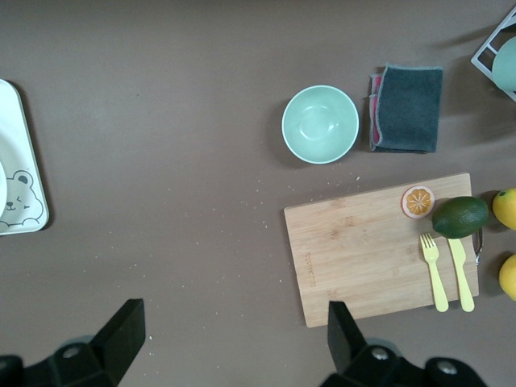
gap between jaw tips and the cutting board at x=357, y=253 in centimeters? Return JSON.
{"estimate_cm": 44.5}
